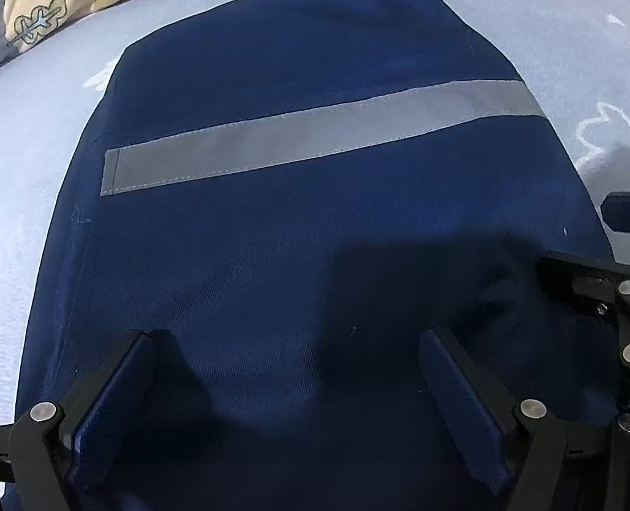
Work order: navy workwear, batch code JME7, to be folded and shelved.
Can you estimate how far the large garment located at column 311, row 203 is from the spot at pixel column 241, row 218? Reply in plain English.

Roughly 27 millimetres in a straight line.

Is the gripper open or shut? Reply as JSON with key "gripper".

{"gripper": "open"}

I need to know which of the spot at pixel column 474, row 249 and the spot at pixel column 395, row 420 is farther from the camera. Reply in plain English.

The spot at pixel column 474, row 249.

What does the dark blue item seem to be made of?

Woven fabric

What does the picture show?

A gripper with dark jaws is held over a dark blue cloth item with a grey stripe, lying on a pale blue patterned fabric surface.

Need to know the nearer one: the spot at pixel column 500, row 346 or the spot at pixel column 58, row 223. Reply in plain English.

the spot at pixel column 500, row 346

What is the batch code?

The batch code is JME7.

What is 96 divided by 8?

96 divided by 8 is 12.

